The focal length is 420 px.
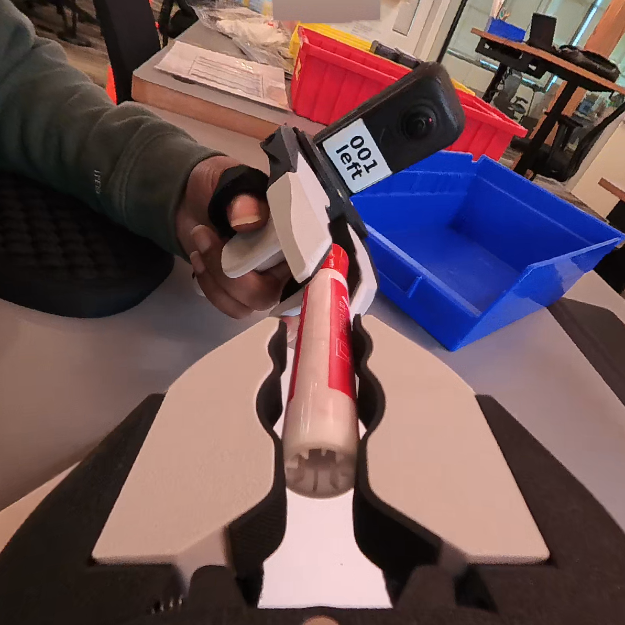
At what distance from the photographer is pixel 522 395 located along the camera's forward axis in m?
0.358

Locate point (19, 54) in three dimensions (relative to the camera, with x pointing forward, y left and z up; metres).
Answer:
(0.332, 0.214, 0.186)

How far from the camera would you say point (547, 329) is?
475 mm

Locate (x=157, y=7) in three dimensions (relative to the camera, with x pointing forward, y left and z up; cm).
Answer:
(450.4, 152.2, 297.7)

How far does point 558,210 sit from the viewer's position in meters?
0.530

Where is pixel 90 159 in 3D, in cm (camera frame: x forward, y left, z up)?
(32.4, 16.2, 11.0)

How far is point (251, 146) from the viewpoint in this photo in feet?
2.123

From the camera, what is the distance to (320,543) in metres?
0.201

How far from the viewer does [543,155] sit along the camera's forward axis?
326.7 centimetres

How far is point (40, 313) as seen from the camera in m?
0.269

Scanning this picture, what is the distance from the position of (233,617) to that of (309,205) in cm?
15.3

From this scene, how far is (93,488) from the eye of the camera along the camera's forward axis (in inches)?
2.81

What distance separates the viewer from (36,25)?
3549 millimetres
